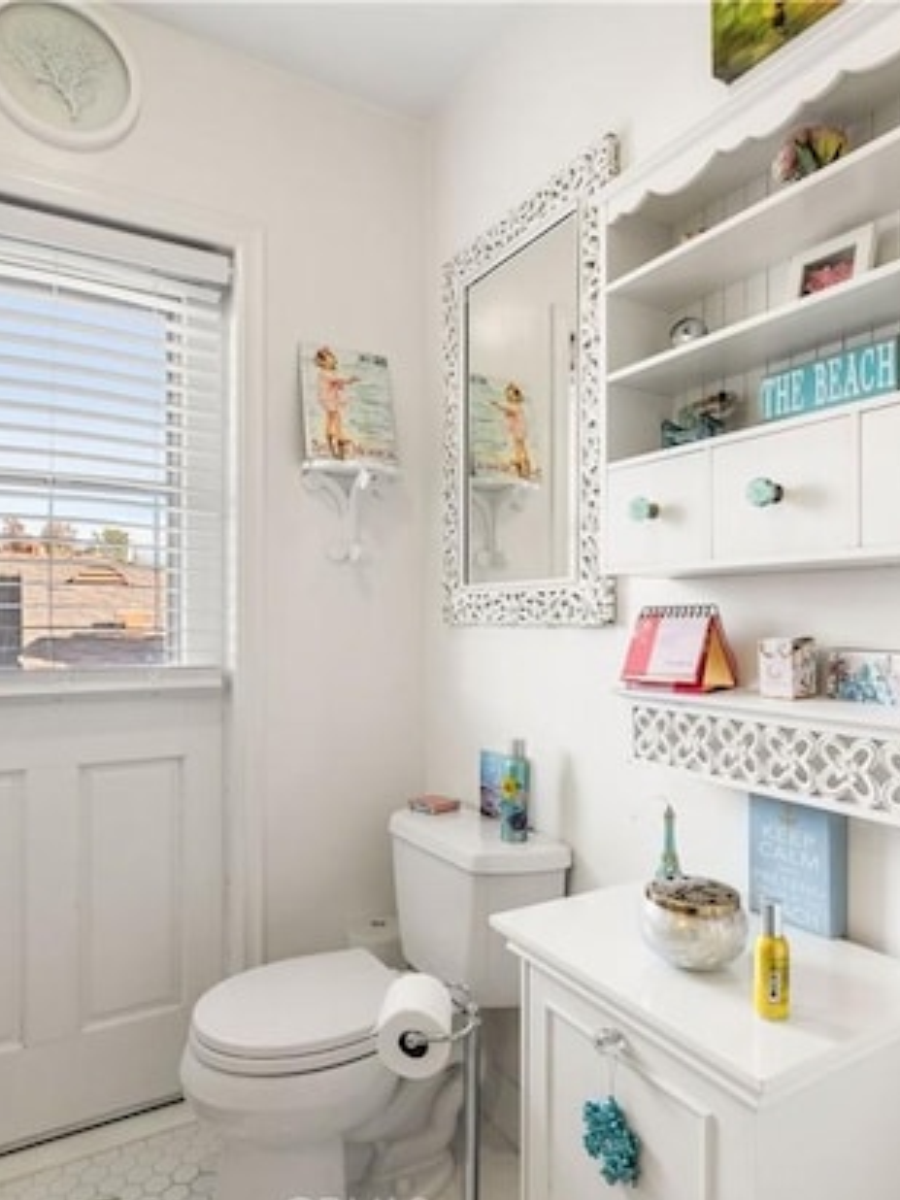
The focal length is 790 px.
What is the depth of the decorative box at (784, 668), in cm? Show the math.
Edges: (756, 669), (818, 669)
True size ≈ 8.3 cm
Size in pixels = 818 - 756 = 62 px
Depth = focal length * true size / size in pixels = 790 * 8.3 / 62 = 105.8 cm
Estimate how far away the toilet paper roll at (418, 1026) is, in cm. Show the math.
Edges: (415, 972), (415, 1080)
True size ≈ 13.2 cm
Size in pixels = 1080 - 972 = 108 px
Depth = focal length * true size / size in pixels = 790 * 13.2 / 108 = 96.6 cm
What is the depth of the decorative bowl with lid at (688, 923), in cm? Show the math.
Edges: (641, 923), (747, 923)
True size ≈ 13.1 cm
Size in pixels = 747 - 641 = 106 px
Depth = focal length * true size / size in pixels = 790 * 13.1 / 106 = 97.6 cm
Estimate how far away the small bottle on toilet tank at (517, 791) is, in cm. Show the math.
Edges: (516, 739), (515, 842)
True size ≈ 20.9 cm
Size in pixels = sqrt((516 - 515)^2 + (842 - 739)^2) = 103 px
Depth = focal length * true size / size in pixels = 790 * 20.9 / 103 = 160.3 cm
